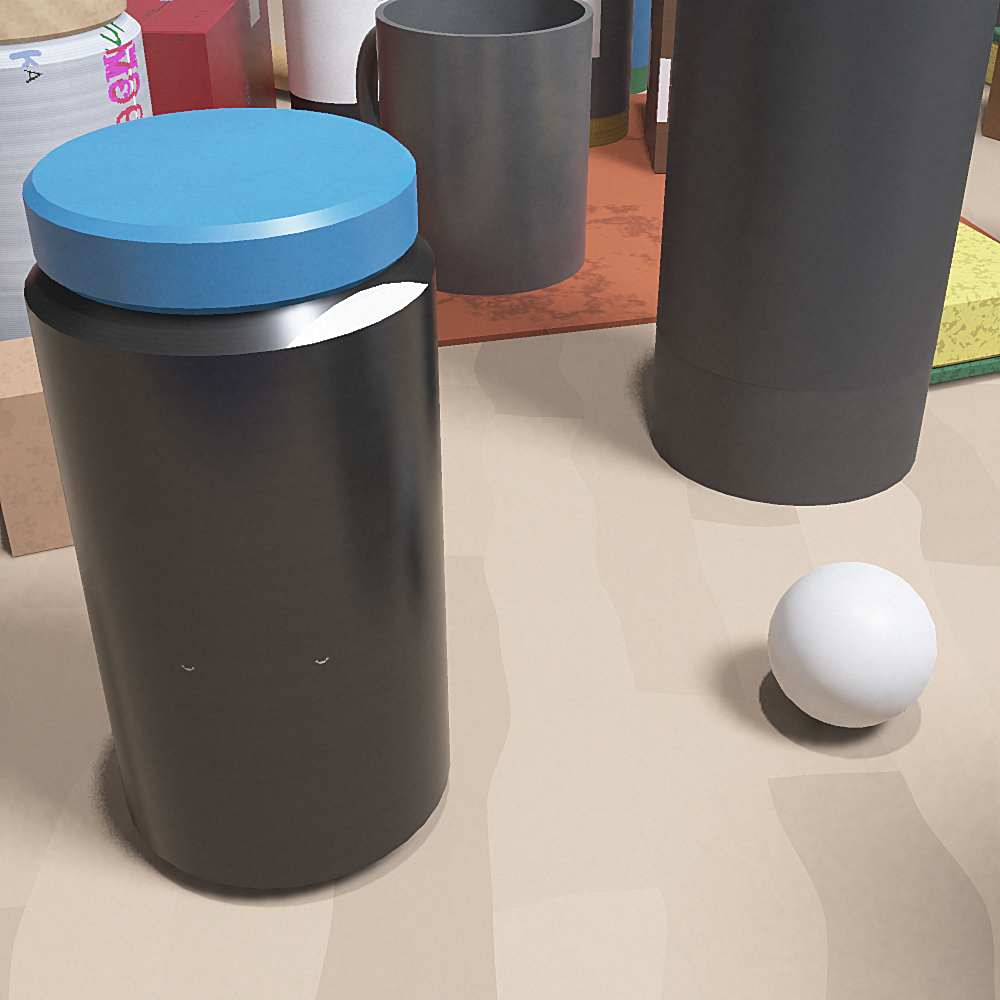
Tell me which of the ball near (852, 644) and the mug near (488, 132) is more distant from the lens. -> mug
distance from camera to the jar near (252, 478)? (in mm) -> 234
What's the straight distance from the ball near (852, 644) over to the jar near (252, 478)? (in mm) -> 151
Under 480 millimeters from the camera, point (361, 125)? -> yes
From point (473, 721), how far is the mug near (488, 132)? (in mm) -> 263
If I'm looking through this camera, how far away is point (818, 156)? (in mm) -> 365
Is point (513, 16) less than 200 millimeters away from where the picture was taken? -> no
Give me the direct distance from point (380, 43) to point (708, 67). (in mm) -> 195
